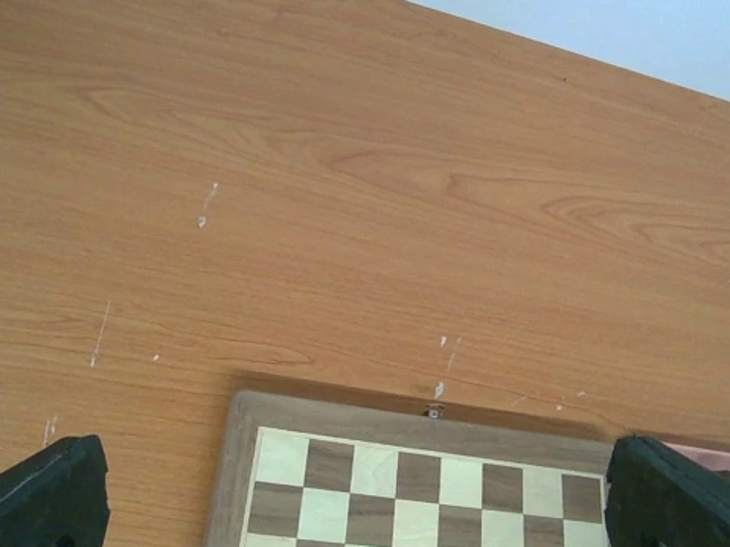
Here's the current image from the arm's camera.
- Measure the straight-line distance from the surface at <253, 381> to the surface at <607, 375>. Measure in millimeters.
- 288mm
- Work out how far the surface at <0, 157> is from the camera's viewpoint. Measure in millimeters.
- 423mm
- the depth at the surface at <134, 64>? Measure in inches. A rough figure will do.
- 19in
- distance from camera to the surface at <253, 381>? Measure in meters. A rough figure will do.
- 0.42m
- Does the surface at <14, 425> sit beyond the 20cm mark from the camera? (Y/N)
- Y
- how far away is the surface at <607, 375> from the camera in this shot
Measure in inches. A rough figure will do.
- 20in
